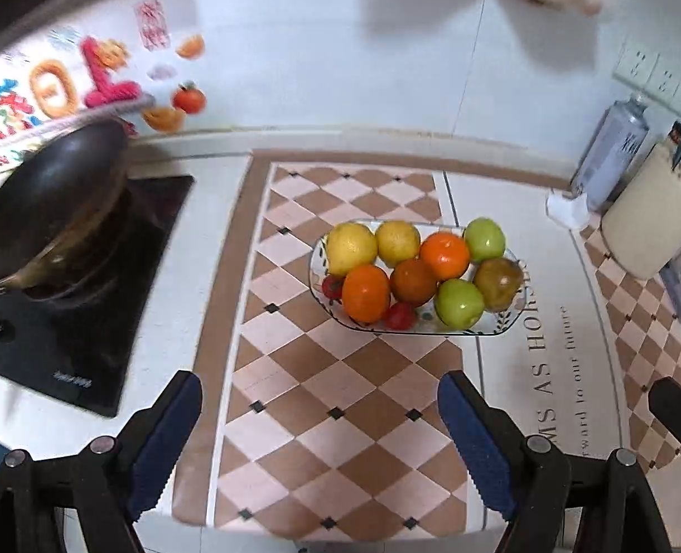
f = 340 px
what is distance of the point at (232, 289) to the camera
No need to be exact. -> 16 inches
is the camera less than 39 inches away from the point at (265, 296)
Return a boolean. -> True
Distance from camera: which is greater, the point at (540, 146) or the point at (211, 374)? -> The point at (540, 146)
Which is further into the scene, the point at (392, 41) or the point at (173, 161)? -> The point at (173, 161)
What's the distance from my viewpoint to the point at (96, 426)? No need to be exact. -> 12 inches
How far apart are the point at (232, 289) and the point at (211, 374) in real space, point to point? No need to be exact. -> 4 inches
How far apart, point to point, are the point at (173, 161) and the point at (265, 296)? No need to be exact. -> 14 inches
